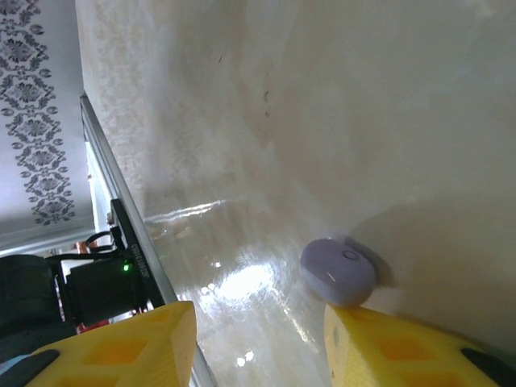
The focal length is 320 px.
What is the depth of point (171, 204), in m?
0.223
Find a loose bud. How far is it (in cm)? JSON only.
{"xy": [339, 272], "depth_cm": 8.1}
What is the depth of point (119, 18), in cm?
23.6
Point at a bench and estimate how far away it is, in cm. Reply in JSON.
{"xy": [322, 121], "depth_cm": 8.9}
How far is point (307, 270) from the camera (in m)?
0.086
